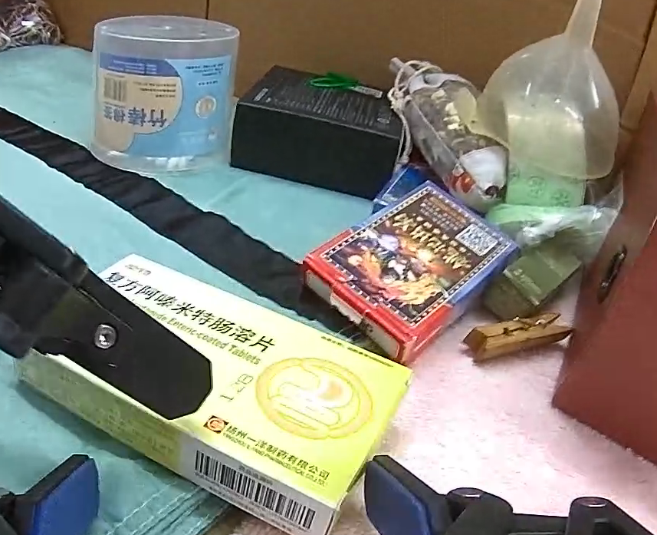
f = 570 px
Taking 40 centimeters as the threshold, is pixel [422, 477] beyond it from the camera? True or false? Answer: False.
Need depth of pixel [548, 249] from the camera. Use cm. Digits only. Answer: 26.9
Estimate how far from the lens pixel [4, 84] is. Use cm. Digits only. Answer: 40.3
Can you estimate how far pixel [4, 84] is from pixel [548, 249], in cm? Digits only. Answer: 41.9
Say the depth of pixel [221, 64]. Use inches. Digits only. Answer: 11.8
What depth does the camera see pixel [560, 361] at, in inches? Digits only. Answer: 9.5
